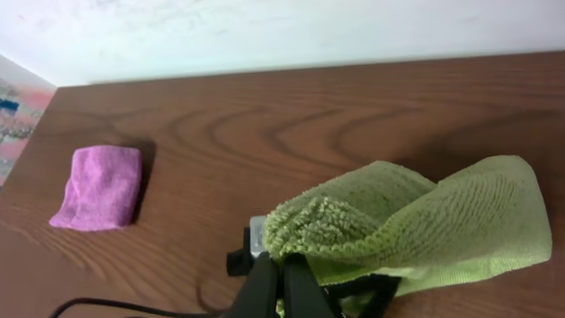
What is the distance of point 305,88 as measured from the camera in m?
0.42

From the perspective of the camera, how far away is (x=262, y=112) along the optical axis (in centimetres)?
44.4

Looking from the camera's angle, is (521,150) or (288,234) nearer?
(288,234)

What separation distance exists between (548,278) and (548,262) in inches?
0.45

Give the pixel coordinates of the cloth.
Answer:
(429,220)

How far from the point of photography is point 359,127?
0.36 m

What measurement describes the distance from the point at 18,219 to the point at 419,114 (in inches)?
30.52

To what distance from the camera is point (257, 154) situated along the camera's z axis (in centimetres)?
41.8

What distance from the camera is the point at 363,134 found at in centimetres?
35.7

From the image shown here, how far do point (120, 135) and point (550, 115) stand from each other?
0.62 metres

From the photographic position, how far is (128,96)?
633 millimetres

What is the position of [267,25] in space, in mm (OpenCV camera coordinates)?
(-21, -182, 433)

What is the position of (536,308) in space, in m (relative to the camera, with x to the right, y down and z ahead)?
(0.187, 0.110, 0.235)

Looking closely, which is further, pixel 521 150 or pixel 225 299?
pixel 225 299

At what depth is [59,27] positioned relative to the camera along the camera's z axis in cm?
62.9

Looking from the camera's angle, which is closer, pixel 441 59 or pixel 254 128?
pixel 441 59

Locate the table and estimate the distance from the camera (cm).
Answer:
[203,170], 45.1 cm

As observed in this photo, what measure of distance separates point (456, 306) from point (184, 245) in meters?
0.31

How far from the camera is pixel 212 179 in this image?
43.7 cm
